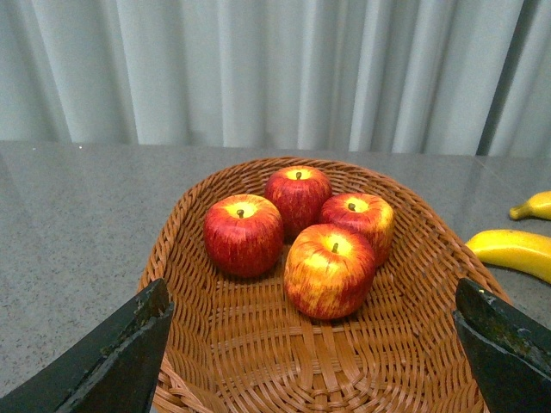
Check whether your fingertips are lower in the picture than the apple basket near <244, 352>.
nope

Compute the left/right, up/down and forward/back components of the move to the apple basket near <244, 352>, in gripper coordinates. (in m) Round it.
0.03 m to the left, then 0.14 m down, then 0.08 m forward

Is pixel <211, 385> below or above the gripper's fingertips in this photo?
below

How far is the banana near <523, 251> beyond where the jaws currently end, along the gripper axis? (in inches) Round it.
roughly 8 in

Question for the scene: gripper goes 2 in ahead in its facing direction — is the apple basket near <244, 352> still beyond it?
yep

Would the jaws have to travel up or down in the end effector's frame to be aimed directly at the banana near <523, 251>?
down

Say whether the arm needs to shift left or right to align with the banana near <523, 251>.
right

